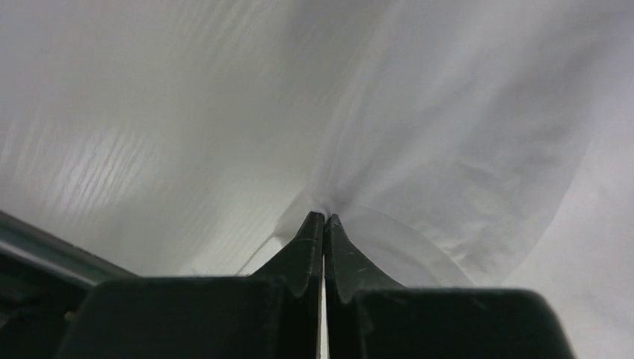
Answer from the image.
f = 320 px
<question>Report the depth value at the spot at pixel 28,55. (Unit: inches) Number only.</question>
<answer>5.4</answer>
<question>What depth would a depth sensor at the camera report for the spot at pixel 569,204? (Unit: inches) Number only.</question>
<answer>6.3</answer>
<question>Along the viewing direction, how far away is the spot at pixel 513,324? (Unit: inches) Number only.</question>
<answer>1.2</answer>
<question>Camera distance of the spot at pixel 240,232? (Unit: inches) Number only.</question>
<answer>7.2</answer>
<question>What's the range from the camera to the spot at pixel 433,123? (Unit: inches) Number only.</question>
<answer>5.6</answer>
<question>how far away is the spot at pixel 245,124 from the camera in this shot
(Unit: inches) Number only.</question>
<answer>5.9</answer>
